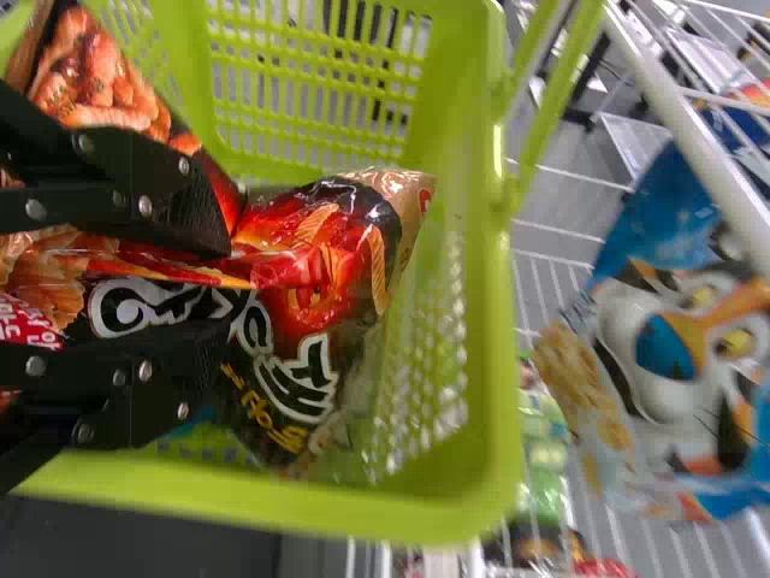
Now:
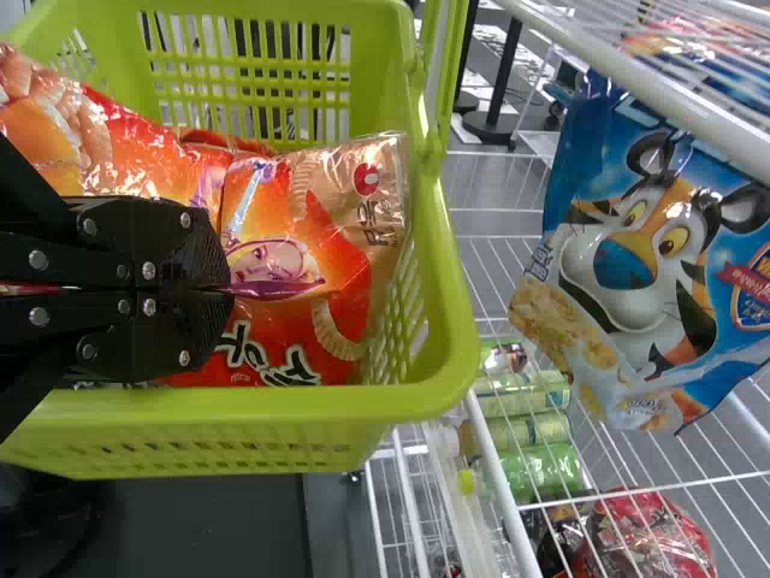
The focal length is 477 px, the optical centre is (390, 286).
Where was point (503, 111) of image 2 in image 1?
[591, 86]
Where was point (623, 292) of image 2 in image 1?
[659, 379]
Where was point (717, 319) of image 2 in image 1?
[754, 448]
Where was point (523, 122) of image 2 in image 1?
[610, 103]
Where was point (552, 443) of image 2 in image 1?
[544, 470]
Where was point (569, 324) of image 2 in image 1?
[591, 389]
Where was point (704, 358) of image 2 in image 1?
[725, 477]
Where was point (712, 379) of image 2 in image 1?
[729, 497]
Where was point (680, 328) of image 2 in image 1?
[710, 441]
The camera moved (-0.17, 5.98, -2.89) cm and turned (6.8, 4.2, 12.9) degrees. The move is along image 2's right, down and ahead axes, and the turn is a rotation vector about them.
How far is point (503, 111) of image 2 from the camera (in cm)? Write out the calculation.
Same point in image 1: (591, 86)
Lens distortion: small
Without the rotation = (591, 86) rotated by (-6.8, -4.2, -12.9) degrees = (504, 120)
Shift in y = 120 - 111 = 9 px, too small to triangulate
Estimated depth: about 283.6 cm
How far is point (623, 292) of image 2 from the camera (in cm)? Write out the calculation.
Same point in image 1: (659, 379)
Lens distortion: small
Without the rotation = (659, 379) rotated by (-6.8, -4.2, -12.9) degrees = (640, 376)
Shift in y = 376 - 292 = 84 px
Pixels from centre = 376 - 286 = 90 px
Depth = (focal length * move down - pixels from centre * move ahead) / shift = (477 * 5.98 - 90 * (-2.89)) / 84 = (2852.46 - (-260.1)) / 84 = 3112.56 / 84 = 37.1 cm
